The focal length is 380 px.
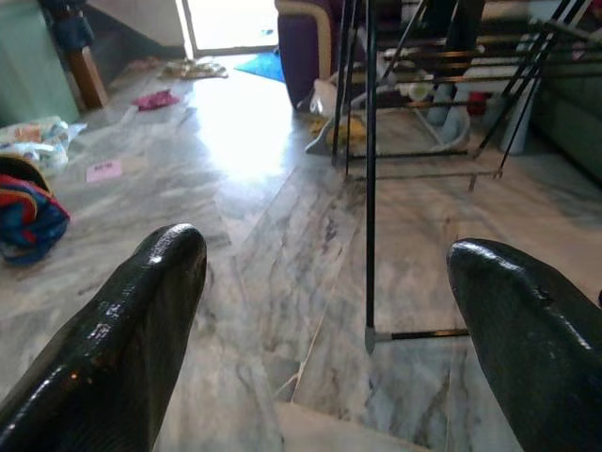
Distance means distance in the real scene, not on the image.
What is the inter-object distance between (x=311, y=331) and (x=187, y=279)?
841mm

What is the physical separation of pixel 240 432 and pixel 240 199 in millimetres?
735

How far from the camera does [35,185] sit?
1.097 m

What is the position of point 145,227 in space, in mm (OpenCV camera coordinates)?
(-493, -2, 1180)

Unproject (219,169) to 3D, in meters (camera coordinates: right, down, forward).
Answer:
(-0.310, -0.215, 1.405)

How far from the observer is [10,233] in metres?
1.058

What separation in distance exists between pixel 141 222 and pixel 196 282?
1.210m

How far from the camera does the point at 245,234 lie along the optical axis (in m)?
1.143

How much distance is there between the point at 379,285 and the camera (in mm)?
985

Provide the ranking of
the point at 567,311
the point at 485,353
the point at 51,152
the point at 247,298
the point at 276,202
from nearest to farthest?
1. the point at 567,311
2. the point at 485,353
3. the point at 247,298
4. the point at 276,202
5. the point at 51,152

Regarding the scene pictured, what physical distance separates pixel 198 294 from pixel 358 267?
0.958 meters

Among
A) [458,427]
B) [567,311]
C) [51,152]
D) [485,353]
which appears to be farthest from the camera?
[51,152]

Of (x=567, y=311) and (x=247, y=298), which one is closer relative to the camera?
(x=567, y=311)

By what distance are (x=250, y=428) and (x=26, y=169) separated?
0.988 m

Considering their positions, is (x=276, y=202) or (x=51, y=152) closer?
(x=276, y=202)

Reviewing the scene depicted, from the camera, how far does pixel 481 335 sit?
0.087 m

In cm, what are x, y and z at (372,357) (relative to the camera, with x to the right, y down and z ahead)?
(15.2, 28.7, 84.2)

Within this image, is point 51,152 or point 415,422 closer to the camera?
point 415,422

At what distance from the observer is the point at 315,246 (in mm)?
1101

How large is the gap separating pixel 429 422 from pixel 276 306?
420 millimetres

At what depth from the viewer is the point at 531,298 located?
0.068 meters

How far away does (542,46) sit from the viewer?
3.357 feet

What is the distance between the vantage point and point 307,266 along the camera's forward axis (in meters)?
1.043
